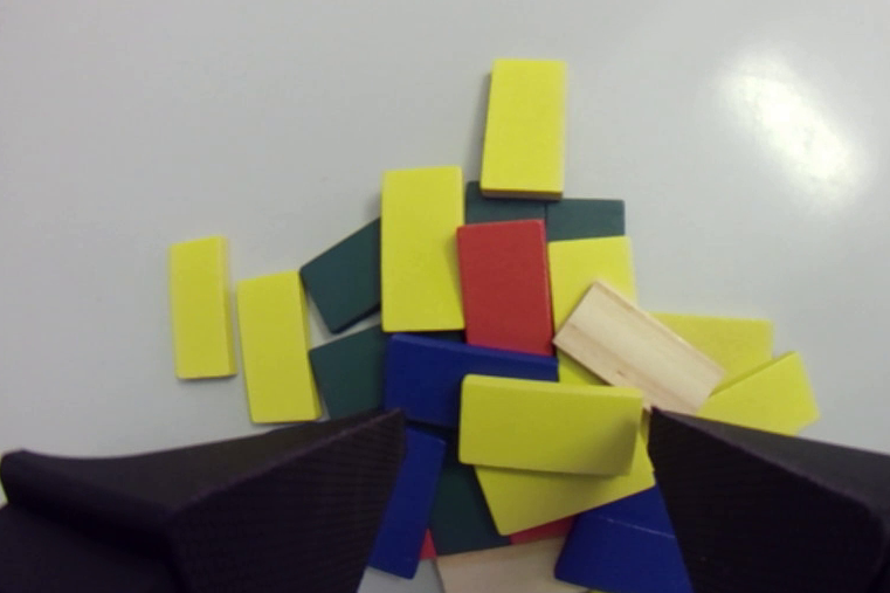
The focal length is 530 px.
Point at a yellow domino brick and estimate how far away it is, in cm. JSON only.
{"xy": [423, 190], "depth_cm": 13.2}
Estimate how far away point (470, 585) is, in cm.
13.1
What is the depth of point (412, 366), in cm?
12.6
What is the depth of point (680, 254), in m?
0.141
